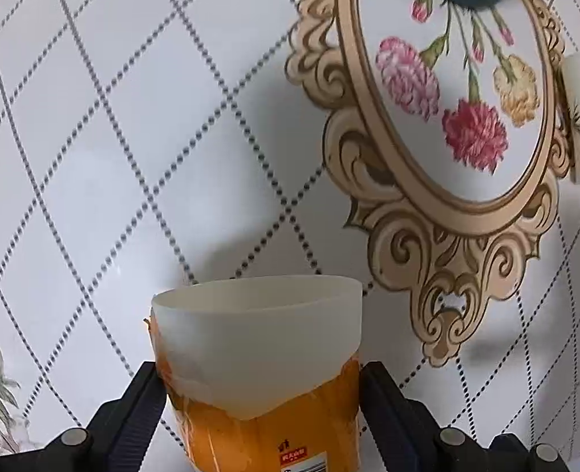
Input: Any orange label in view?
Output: yes
